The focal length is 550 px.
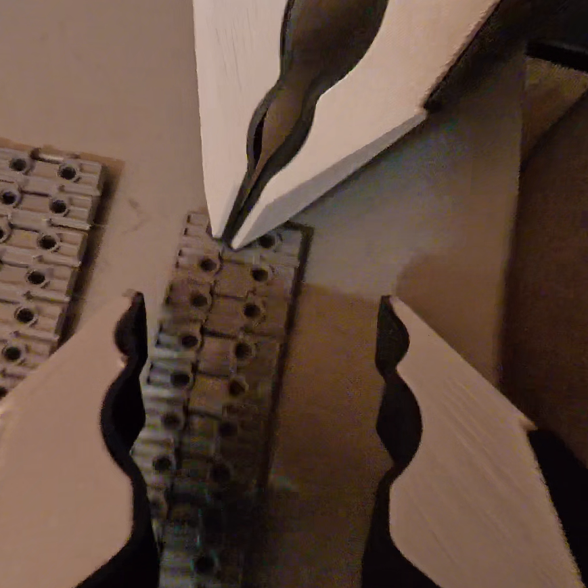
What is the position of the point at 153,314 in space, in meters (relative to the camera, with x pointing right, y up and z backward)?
(-0.044, -0.008, -0.167)

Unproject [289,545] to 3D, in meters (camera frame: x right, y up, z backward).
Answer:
(-0.002, -0.072, -0.145)

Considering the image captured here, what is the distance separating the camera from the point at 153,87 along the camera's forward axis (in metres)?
0.198

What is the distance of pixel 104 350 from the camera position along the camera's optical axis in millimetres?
109

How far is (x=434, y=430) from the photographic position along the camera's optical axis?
91 mm

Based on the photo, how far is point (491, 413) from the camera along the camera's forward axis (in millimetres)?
95

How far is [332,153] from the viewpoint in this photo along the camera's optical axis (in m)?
0.144

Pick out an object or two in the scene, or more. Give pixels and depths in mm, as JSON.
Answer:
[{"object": "narrow track strip", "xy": [218, 415], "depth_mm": 153}]

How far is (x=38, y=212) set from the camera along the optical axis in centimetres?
17.0

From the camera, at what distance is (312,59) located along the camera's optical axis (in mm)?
207

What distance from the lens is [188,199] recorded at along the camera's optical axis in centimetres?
18.3
